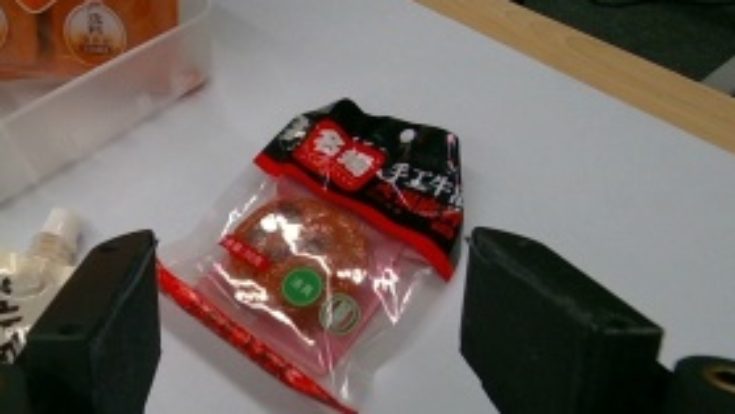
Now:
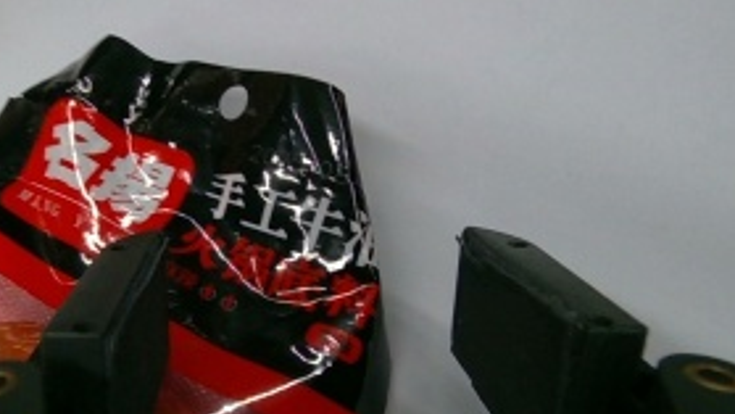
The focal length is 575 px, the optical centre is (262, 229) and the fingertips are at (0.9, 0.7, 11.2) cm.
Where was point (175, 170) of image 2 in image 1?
[375, 158]
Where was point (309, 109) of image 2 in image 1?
[442, 143]
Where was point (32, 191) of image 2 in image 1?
[308, 154]
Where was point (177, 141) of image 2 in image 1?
[377, 146]
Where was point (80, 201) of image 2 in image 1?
[332, 162]
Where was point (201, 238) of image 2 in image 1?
[386, 186]
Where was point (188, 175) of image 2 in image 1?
[381, 161]
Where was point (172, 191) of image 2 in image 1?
[373, 166]
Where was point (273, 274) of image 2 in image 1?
[417, 203]
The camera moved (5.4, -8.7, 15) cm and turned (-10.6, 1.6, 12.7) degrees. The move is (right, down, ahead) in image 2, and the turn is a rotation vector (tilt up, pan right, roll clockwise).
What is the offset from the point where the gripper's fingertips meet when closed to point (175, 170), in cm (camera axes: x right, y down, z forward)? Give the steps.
In image 1: (375, 158)
Lens distortion: small
Without the rotation = (375, 158) rotated by (10.6, -1.6, -12.7) degrees = (332, 25)
Disparity in x = 332 - 175 = 157 px
Pixels from centre = 332 - 262 = 70 px
Depth = (focal length · move right - pixels from centre · move ahead) / disparity = (575 · 5.4 - 70 · 15) / 157 = (3105 - 1050) / 157 = 2055 / 157 = 13.1 cm
Right of the camera = (x - centre x) · depth / focal length = (175 - 262) · 13.1 / 575 = -2.0 cm
Down from the camera = (y - centre y) · depth / focal length = (170 - 229) · 13.1 / 575 = -1.3 cm
Offset = (right, down, depth) - fingertips = (-2.0, -1.3, 13.1) - (0.9, 0.7, 11.2) = (-2.9, -2.0, 1.9) cm
Between the fingers? no
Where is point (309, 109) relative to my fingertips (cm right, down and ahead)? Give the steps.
In image 1: (442, 143)
Lens distortion: small
Without the rotation = (442, 143) rotated by (10.6, -1.6, -12.7) degrees = (397, -6)
Disparity in y = -6 - 109 = -115 px
Pixels from centre = -6 - 229 = -235 px
Depth = (focal length · move down - pixels from centre · move ahead) / disparity = (575 · (-8.7) - (-235) · 15) / (-115) = (-5002.5 - (-3525)) / (-115) = -1477.5 / (-115) = 12.8 cm
Right of the camera = (x - centre x) · depth / focal length = (309 - 262) · 12.8 / 575 = 1.0 cm
Down from the camera = (y - centre y) · depth / focal length = (109 - 229) · 12.8 / 575 = -2.7 cm
Offset = (right, down, depth) - fingertips = (1.0, -2.7, 12.8) - (0.9, 0.7, 11.2) = (0.1, -3.4, 1.6) cm
Between the fingers? no
